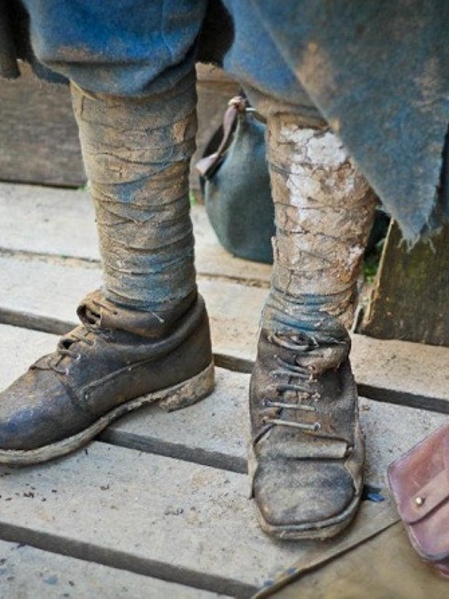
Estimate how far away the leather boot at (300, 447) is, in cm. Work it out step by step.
Opposite edges: (307, 334), (307, 539)
Physical span ≈ 29.6 cm
Span in the image = 539 − 334 = 205 px
Focal length ≈ 1050 px
Distance = focal length × physical span ÷ span in the image = 1050 × 29.6 ÷ 205 = 151.6 cm
